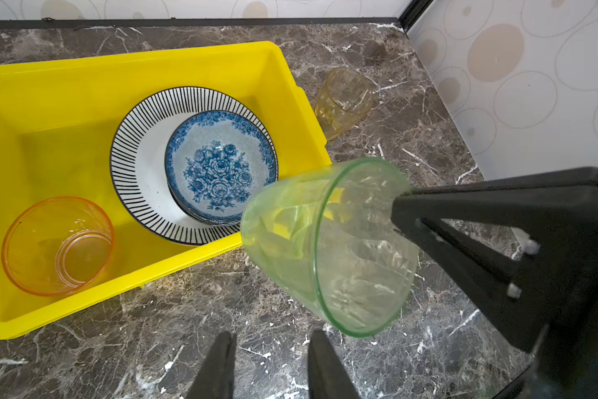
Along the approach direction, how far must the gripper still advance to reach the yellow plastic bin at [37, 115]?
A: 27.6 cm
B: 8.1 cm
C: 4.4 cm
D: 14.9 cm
A
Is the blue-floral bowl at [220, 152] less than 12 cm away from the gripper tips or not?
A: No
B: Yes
A
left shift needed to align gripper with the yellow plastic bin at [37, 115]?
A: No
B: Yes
B
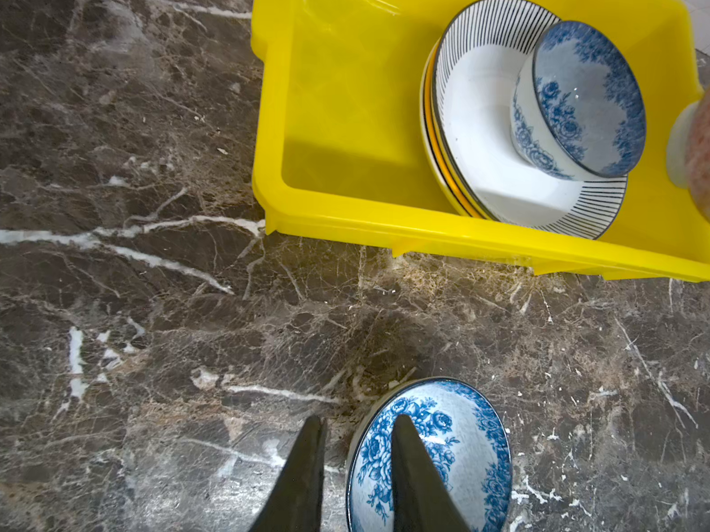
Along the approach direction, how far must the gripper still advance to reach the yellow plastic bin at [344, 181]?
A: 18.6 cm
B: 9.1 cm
A
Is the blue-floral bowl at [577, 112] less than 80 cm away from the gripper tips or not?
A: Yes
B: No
A
